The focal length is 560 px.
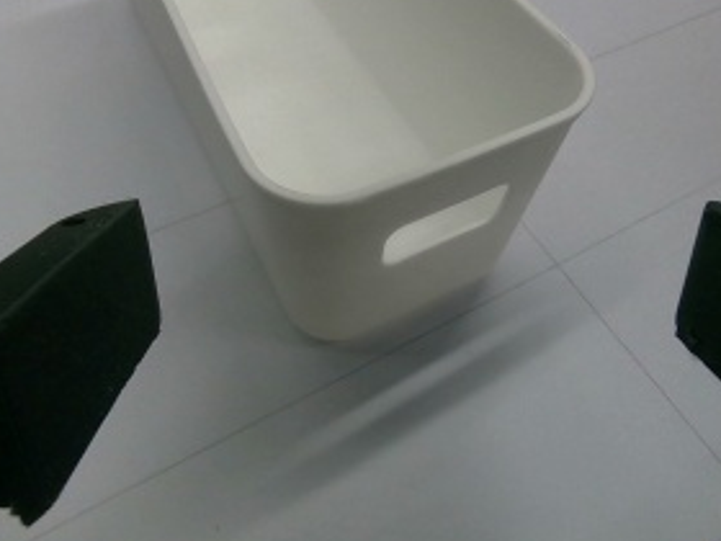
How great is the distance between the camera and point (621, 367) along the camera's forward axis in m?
0.204

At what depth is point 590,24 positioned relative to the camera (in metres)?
0.306

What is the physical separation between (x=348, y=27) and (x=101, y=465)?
22.6 centimetres

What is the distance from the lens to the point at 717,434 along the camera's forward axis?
0.192 metres

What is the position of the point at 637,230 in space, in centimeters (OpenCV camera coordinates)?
(11.9, -1.7, 23.6)

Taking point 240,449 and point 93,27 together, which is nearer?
point 240,449

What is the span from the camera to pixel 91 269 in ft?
0.253

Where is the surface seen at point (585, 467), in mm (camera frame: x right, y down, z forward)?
(77, 67, 186)

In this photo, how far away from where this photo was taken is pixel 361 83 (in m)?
0.275

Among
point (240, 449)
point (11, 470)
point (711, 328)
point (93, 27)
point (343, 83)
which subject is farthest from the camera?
point (93, 27)

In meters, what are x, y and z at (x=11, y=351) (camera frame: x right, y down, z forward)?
(-0.038, 0.009, 0.062)

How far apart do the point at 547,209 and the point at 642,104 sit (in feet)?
0.293

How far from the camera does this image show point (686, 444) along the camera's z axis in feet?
0.623

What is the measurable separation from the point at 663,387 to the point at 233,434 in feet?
0.510

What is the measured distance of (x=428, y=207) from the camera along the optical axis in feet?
0.470

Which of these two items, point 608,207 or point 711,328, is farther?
point 608,207

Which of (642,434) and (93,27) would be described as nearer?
(642,434)

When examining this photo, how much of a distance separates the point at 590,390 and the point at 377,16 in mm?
183

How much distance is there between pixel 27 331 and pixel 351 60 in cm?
24.8

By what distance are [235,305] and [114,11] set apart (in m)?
0.199

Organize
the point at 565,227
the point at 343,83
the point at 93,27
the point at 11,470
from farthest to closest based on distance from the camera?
the point at 93,27, the point at 343,83, the point at 565,227, the point at 11,470

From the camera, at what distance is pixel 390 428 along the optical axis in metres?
0.193

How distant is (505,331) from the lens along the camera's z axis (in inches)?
8.35
